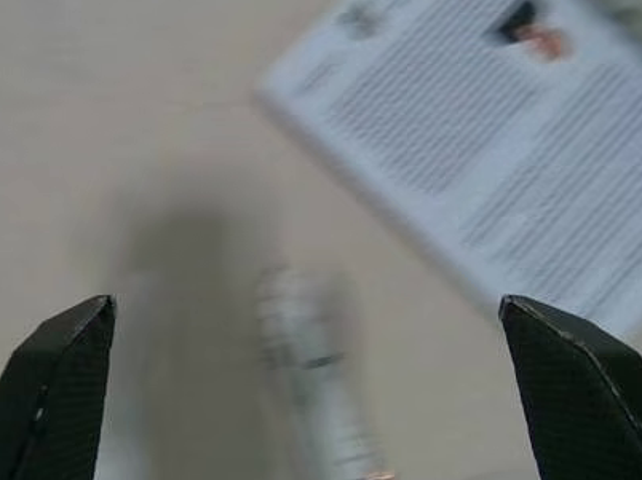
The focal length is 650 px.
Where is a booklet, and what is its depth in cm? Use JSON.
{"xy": [532, 147], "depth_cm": 29.6}
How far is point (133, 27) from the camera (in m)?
0.315
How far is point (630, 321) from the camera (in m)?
0.293
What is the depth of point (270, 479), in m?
0.277
